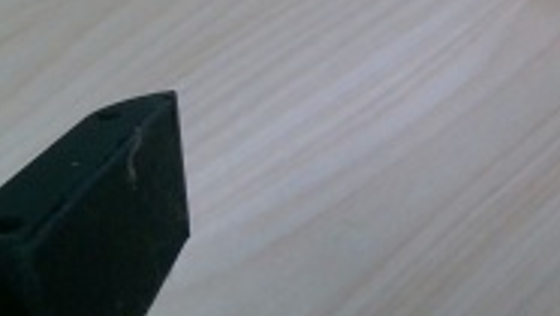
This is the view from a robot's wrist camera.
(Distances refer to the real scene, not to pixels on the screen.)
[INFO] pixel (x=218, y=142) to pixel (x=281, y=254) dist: 0.044 meters
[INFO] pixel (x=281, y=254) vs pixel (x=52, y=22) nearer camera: Pixel (x=281, y=254)
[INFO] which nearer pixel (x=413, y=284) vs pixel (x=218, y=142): Pixel (x=413, y=284)
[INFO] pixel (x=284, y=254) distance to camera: 0.198 meters
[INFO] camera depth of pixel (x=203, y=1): 0.248 meters
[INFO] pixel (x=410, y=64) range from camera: 0.223 meters
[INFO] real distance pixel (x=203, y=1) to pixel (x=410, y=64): 0.082 meters
